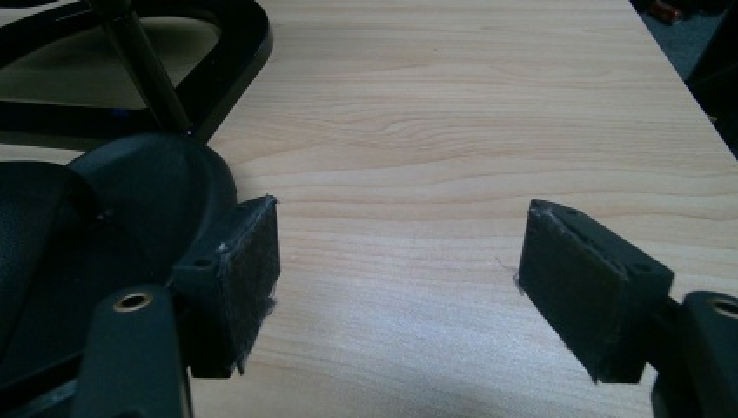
Prompt: At what distance from the camera does the surface at (228, 93) appear? Tell me briefly.
Response: Around 9.5 inches.

Prompt: Estimate how far from the lens the surface at (507, 65) is. Tell me briefly.
Response: 10.5 inches, roughly.

Prompt: Camera-wise, the surface at (84, 321) or the surface at (467, 190), which is closer? Answer in a sentence.
Response: The surface at (84, 321) is closer to the camera.

Prompt: How far off is the surface at (376, 49) from whoever took this picture? Tell me briefly.
Response: Roughly 11.5 inches.

Prompt: What's the length of the vector from the surface at (571, 145) to the surface at (467, 190)? Tell me briefly.
Response: Looks like 2.8 inches.

